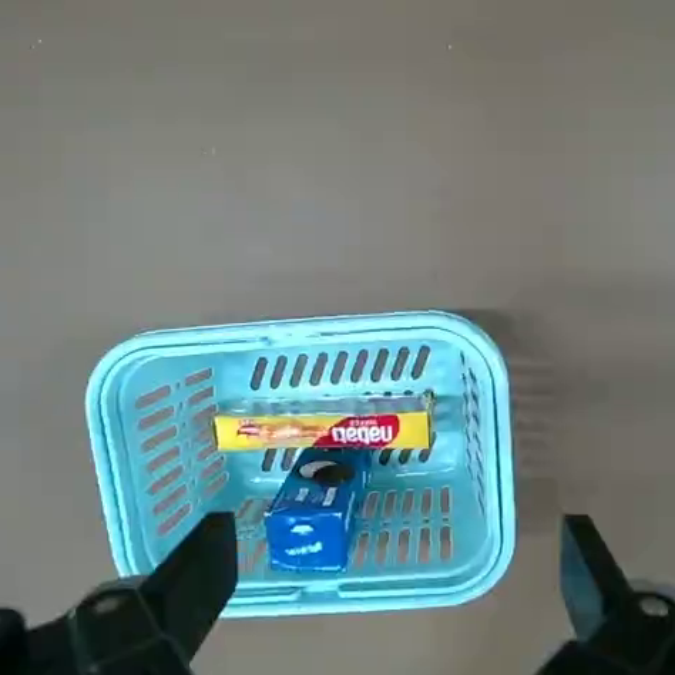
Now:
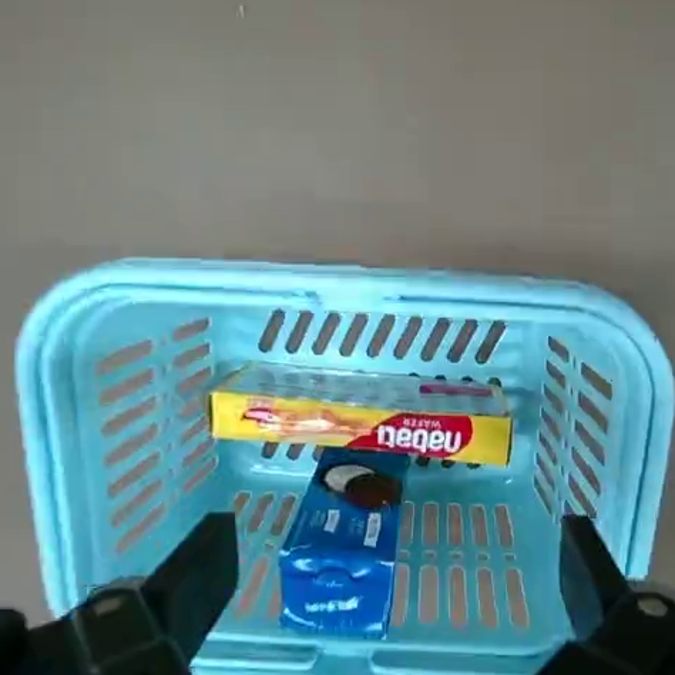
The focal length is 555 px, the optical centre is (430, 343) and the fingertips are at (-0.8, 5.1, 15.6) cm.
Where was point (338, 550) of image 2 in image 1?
[305, 509]
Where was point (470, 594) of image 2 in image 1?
[413, 543]
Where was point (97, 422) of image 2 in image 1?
[138, 442]
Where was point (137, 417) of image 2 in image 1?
[165, 439]
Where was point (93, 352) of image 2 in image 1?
[131, 395]
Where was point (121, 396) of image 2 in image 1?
[153, 424]
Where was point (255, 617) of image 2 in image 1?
[257, 575]
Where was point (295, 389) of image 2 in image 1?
[277, 412]
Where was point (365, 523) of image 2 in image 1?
[325, 493]
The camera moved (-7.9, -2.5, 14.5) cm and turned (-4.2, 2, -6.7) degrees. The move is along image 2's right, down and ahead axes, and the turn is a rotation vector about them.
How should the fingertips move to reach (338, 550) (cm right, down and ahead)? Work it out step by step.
In image 1: (305, 509)
Lens distortion: small
Without the rotation = (305, 509) rotated by (4.2, -2, 6.7) degrees = (271, 450)
Parallax in y = 450 − 550 = -100 px
Pixels from centre = 450 − 343 = 107 px
Depth = (focal length × move down − pixels from centre × move ahead) ÷ parallax = (555 × (-2.5) − 107 × 14.5) ÷ (-100) = (-1387.5 − 1551.5) ÷ (-100) = -2939 ÷ (-100) = 29.4 cm
Right of the camera = (x − centre x) × depth ÷ focal length = (338 − 430) × 29.4 ÷ 555 = -4.9 cm
Down from the camera = (y − centre y) × depth ÷ focal length = (550 − 343) × 29.4 ÷ 555 = 11.0 cm
Offset = (right, down, depth) − fingertips = (-4.9, 11.0, 29.4) − (-0.8, 5.1, 15.6) = (-4.1, 5.9, 13.8) cm
Would closing now pinch that exact spot? no
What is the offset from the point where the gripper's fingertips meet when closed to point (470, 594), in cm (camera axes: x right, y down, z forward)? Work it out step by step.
In image 1: (413, 543)
Lens distortion: small
Without the rotation = (413, 543) rotated by (4.2, -2, 6.7) degrees = (374, 494)
Parallax in y = 494 − 594 = -100 px
Pixels from centre = 494 − 343 = 151 px
Depth = (focal length × move down − pixels from centre × move ahead) ÷ parallax = (555 × (-2.5) − 151 × 14.5) ÷ (-100) = (-1387.5 − 2189.5) ÷ (-100) = -3577 ÷ (-100) = 35.8 cm
Right of the camera = (x − centre x) × depth ÷ focal length = (470 − 430) × 35.8 ÷ 555 = 2.6 cm
Down from the camera = (y − centre y) × depth ÷ focal length = (594 − 343) × 35.8 ÷ 555 = 16.2 cm
Offset = (right, down, depth) − fingertips = (2.6, 16.2, 35.8) − (-0.8, 5.1, 15.6) = (3.4, 11.1, 20.2) cm
Would closing now pinch that exact spot? no
